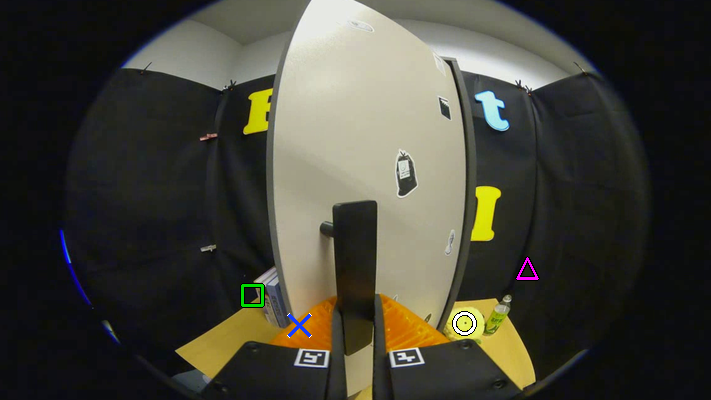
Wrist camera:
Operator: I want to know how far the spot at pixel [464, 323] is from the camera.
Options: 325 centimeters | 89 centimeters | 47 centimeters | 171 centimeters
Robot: 47 centimeters
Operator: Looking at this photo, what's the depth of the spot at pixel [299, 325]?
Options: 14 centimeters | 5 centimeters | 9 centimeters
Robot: 9 centimeters
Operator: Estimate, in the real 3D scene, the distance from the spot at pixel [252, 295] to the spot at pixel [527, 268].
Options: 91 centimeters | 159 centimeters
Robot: 159 centimeters
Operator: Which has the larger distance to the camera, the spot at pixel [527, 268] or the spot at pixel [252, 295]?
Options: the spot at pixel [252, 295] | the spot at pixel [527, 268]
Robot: the spot at pixel [252, 295]
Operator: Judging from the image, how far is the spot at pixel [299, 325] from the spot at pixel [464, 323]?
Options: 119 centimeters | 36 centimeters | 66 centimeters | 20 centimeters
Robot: 66 centimeters
